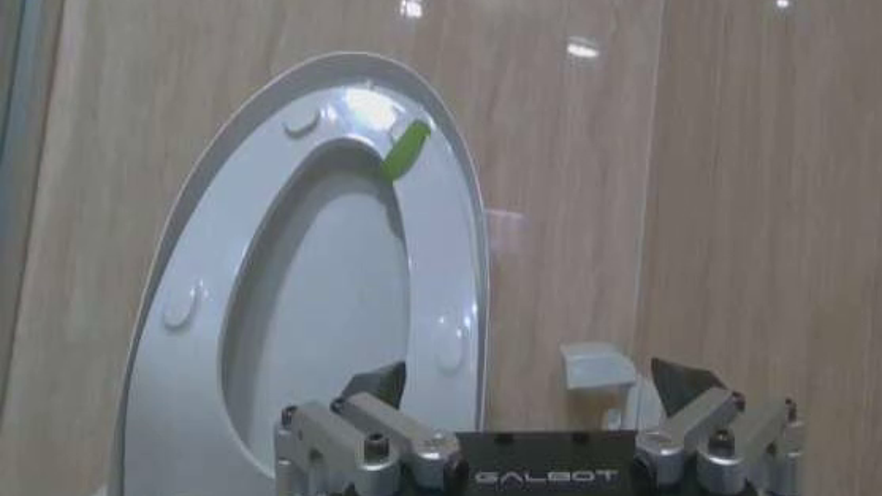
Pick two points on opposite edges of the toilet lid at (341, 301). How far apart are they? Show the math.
Real size ≈ 37.5 cm
Edges: (144, 293), (487, 307)
Apparent size = sqrt((487 - 144)^2 + (307 - 293)^2) = 343 px
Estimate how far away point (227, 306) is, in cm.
55.9
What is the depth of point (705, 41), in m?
0.83
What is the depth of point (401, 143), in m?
0.63
